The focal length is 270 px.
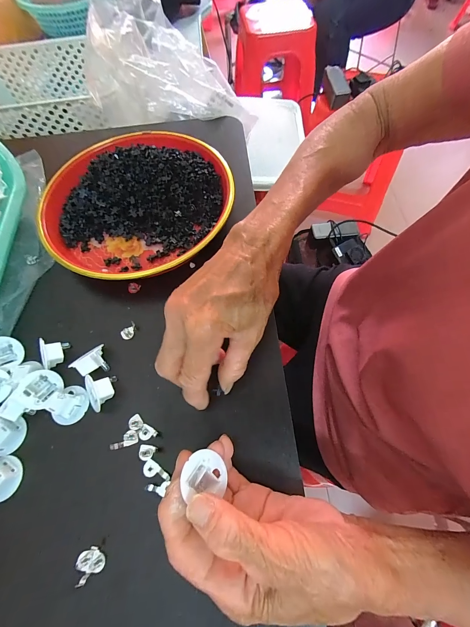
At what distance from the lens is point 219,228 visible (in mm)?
284

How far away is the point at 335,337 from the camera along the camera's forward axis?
40.0 cm

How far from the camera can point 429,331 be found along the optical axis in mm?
227

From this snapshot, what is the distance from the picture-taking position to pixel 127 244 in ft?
1.016

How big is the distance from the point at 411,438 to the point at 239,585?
208mm

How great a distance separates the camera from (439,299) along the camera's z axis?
8.88 inches

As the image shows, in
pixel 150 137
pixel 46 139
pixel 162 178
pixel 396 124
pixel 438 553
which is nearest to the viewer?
pixel 438 553

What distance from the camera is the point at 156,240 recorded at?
1.005 feet

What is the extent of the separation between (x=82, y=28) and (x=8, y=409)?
967 mm

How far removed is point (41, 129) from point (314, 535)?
0.671 metres

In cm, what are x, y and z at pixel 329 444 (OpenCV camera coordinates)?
(12.7, 17.7, 36.3)

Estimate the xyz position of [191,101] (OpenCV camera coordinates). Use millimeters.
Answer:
(-62, -304, 387)

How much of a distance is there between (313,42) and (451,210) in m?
1.434

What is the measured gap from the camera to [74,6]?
2.139 ft

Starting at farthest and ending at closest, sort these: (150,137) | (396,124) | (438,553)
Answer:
(150,137) > (396,124) > (438,553)

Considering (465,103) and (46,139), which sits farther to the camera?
(46,139)

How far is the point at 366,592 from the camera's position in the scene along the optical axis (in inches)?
5.63

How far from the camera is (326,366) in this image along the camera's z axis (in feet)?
1.288

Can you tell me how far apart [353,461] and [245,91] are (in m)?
1.803

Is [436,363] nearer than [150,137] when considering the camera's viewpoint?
Yes

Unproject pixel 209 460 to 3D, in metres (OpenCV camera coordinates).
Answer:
(-0.017, 0.095, 0.175)

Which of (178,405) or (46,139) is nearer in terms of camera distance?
(178,405)

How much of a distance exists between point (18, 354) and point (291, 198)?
0.289m
